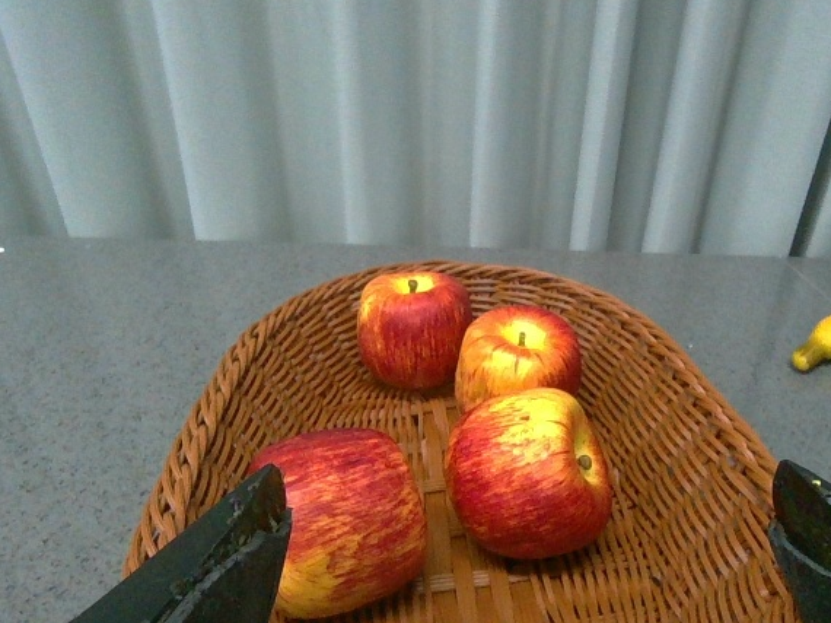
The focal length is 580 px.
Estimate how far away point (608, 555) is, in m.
0.256
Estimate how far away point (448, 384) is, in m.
0.353
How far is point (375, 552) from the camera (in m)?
0.206
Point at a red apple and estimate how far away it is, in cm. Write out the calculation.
Position in the image: (413, 318)
Edges: (414, 273), (414, 388)
Span in the image = 388 − 273 = 115 px
Real span ≈ 6.8 cm
Distance = focal length × real span ÷ span in the image = 580 × 6.8 ÷ 115 = 34.3 cm
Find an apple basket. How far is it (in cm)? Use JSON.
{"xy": [678, 601], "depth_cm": 22.9}
